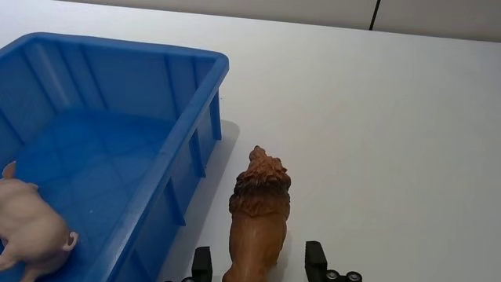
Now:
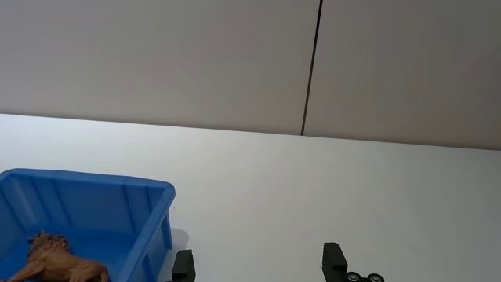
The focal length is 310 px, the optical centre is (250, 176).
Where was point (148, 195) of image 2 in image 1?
[195, 69]
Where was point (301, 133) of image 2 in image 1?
[370, 27]
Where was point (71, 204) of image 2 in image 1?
[105, 81]
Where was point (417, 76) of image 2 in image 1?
out of view
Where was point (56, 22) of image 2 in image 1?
out of view
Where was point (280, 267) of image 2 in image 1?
[349, 169]
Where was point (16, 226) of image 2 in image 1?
[46, 104]
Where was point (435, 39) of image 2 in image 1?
out of view
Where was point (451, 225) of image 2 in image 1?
out of view
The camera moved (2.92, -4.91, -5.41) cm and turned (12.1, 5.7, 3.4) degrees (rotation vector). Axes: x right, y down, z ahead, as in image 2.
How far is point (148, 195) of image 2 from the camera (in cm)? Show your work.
Match in image 1: (195, 69)
Lens distortion: small
Corrected for the turn = (195, 69) rotated by (-12.1, -5.7, -3.4) degrees = (162, 141)
Shift in y = 141 − 195 = -54 px
Pixels from centre = 141 − 176 = -35 px
Depth = (focal length × move down − pixels from centre × move ahead) / shift = (310 × (-4.91) − (-35) × (-5.41)) / (-54) = (-1522.1 − 189.35) / (-54) = -1711.45 / (-54) = 31.7 cm
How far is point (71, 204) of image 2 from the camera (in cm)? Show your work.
Match in image 1: (105, 81)
Lens distortion: small
Corrected for the turn = (105, 81) rotated by (-12.1, -5.7, -3.4) degrees = (68, 156)
Shift in y = 156 − 204 = -48 px
Pixels from centre = 156 − 176 = -20 px
Depth = (focal length × move down − pixels from centre × move ahead) / shift = (310 × (-4.91) − (-20) × (-5.41)) / (-48) = (-1522.1 − 108.2) / (-48) = -1630.3 / (-48) = 34.0 cm
